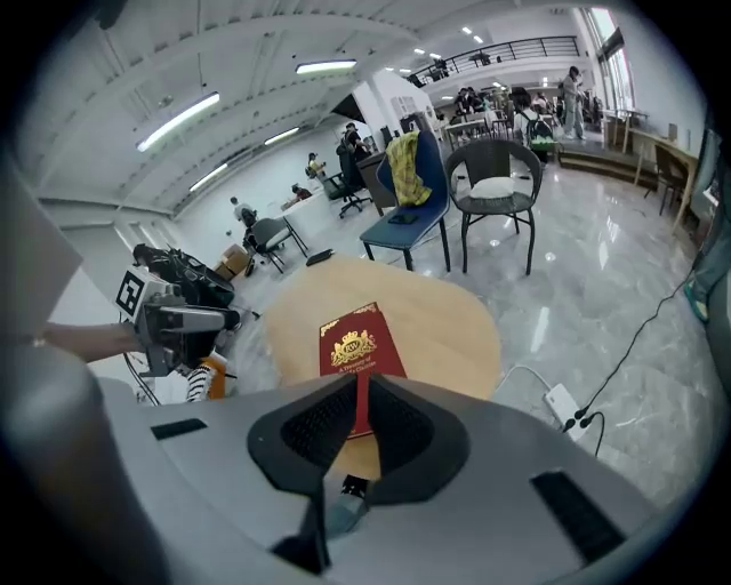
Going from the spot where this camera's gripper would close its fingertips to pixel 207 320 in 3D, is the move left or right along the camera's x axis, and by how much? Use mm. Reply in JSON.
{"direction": "left", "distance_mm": 197}

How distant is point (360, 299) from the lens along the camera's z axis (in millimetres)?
536

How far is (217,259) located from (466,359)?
6.080 meters

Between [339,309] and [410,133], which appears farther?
[410,133]

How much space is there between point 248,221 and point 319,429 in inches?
197.96

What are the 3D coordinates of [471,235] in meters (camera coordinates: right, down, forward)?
(0.828, -0.414, 1.201)

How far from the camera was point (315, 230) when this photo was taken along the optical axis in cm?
287.3

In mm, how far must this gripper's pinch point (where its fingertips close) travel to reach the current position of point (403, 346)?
282

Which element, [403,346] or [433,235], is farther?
[433,235]

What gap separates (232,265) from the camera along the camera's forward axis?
379.0cm

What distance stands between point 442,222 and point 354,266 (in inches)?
21.16

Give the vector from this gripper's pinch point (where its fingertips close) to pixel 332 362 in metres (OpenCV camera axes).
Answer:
(-0.064, 0.107, 0.246)

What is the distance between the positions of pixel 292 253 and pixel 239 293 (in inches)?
50.23

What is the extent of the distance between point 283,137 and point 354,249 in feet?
17.130

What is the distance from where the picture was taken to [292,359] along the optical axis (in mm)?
475

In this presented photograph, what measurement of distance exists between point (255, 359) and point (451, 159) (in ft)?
6.731

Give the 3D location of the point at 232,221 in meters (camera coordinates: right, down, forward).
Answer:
(-3.928, -1.995, 4.155)

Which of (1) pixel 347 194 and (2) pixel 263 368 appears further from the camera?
(1) pixel 347 194

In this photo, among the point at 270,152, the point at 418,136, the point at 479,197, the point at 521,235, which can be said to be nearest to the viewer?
the point at 418,136

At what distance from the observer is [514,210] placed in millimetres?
607

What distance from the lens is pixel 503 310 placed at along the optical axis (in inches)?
28.32

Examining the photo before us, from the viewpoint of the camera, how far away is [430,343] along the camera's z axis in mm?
342

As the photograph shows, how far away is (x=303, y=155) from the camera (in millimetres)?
4472

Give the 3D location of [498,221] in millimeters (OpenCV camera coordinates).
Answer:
(1110, -565, 1176)

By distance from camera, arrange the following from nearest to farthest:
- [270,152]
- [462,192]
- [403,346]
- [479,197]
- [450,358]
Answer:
1. [450,358]
2. [403,346]
3. [479,197]
4. [462,192]
5. [270,152]

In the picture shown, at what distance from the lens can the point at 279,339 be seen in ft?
1.872

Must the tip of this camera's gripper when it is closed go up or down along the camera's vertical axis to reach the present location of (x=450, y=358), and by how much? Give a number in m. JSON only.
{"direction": "down", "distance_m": 0.082}
